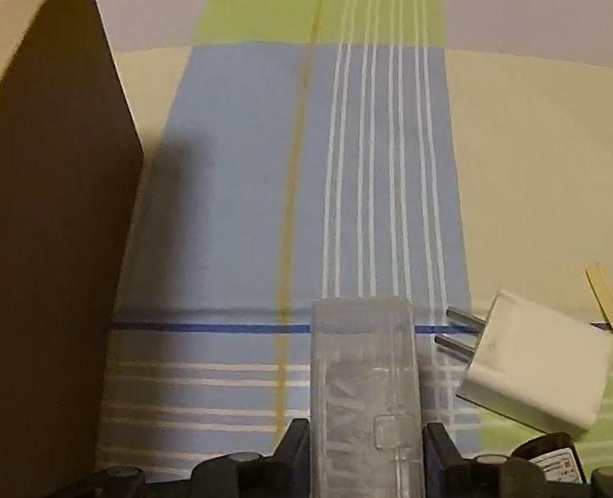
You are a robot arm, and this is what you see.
The z-distance from the camera to point (31, 368) is 5.9 inches.
Point (498, 76) is at a depth of 11.6 inches.
Point (291, 496) has a depth from the camera of 4.0 inches.
Point (11, 334) is at a depth of 5.5 inches.
The actual distance between point (257, 221) and point (599, 60) is close to 9.4 inches.
Between point (257, 221) and point (599, 60), the one that comes first in depth is point (257, 221).
As far as I can tell, point (510, 333) is 7.5 inches from the camera.
